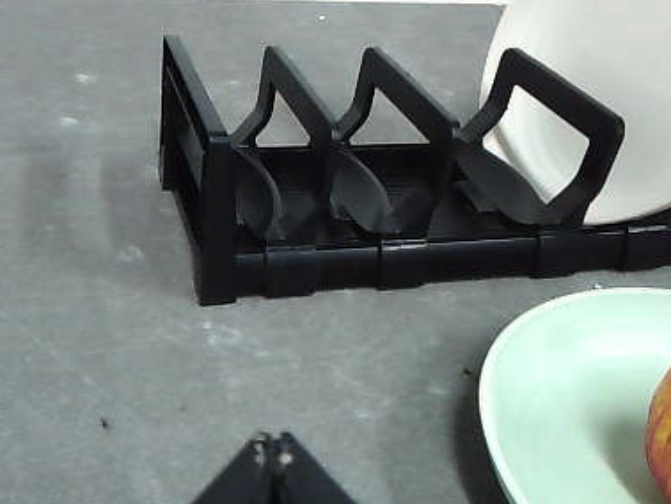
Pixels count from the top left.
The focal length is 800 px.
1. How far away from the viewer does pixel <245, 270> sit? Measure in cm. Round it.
35
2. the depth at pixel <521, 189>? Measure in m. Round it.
0.43
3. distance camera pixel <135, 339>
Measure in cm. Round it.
32
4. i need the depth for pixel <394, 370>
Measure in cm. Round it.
33
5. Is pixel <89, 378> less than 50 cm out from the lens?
yes
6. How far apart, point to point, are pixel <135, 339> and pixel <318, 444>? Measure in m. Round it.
0.09
